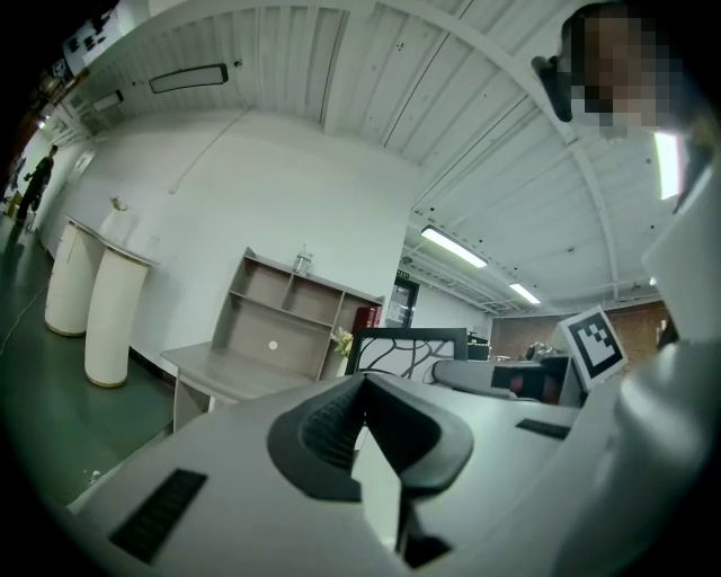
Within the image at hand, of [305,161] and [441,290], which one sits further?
[441,290]

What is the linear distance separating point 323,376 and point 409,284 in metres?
3.518

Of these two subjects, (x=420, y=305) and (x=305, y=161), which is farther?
(x=420, y=305)

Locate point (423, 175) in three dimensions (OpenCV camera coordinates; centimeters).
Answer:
(72.2, -130.9, 166.5)

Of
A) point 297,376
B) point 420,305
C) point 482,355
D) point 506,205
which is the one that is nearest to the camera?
point 297,376

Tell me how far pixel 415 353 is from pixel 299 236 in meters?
1.101

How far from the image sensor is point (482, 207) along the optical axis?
1753mm

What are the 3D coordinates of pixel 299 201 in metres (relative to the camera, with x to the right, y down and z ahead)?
(-0.444, -0.646, 1.122)

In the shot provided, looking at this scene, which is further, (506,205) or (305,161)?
(506,205)

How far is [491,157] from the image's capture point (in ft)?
3.769

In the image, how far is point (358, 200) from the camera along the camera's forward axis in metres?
1.257

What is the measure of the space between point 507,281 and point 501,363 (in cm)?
390.0

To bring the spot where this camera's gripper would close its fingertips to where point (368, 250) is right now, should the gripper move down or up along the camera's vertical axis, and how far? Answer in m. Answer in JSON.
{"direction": "up", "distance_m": 0.333}

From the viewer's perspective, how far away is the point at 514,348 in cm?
358.5

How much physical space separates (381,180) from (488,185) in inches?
49.27

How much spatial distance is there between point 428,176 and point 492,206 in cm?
90.4

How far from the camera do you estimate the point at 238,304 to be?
903mm

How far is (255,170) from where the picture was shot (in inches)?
41.85

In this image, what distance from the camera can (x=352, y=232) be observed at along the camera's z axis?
46.92 inches

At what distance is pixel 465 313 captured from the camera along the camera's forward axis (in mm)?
4345

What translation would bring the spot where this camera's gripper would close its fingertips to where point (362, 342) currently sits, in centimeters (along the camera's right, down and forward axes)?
(-0.5, 2.1, 12.5)

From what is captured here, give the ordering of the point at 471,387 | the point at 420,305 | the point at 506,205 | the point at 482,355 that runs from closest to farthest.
the point at 471,387 → the point at 506,205 → the point at 482,355 → the point at 420,305

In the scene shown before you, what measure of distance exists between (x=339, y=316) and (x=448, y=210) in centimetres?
204.2

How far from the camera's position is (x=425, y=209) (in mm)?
2130

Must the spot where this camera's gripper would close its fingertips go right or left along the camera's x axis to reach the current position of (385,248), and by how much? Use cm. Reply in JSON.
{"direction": "right", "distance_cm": 18.7}

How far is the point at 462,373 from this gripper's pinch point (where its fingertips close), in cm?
9.9

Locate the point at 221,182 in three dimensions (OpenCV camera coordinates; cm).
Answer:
(-107.8, -83.9, 97.3)
